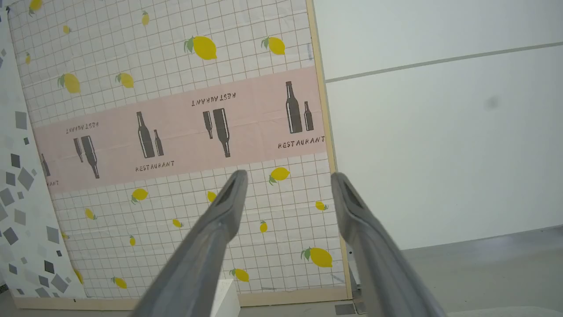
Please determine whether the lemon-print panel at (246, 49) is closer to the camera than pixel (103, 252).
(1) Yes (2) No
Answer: (1) Yes
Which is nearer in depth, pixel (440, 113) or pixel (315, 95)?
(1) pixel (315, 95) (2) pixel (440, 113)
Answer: (1) pixel (315, 95)
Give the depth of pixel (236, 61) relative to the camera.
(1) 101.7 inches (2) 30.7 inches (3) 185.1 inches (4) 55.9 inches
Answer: (2) 30.7 inches
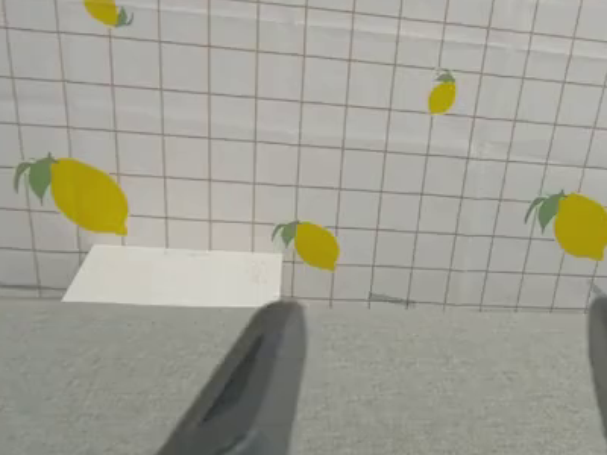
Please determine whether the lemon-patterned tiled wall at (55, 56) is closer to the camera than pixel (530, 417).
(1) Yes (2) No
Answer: (2) No
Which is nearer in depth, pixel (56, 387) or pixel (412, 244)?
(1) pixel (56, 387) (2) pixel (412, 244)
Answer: (1) pixel (56, 387)
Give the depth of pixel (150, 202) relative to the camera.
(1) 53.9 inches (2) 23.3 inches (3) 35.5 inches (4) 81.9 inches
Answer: (3) 35.5 inches
